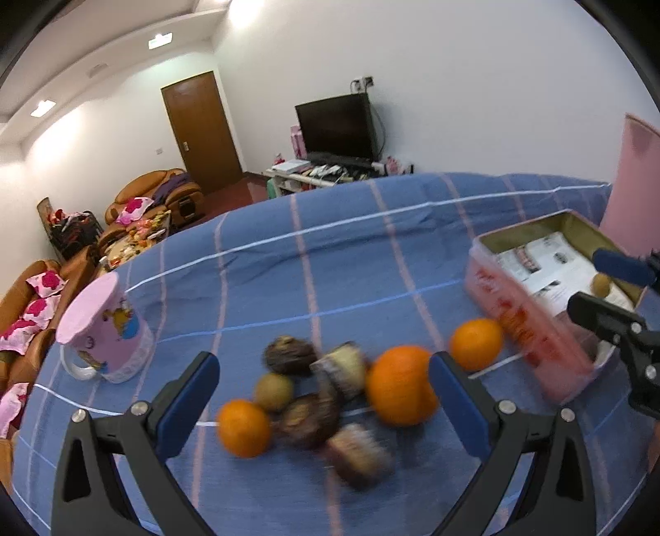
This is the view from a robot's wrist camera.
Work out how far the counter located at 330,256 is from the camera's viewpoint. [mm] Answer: 248 millimetres.
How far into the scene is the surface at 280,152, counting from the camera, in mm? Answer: 2619 millimetres.
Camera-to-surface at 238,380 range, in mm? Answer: 177 millimetres.
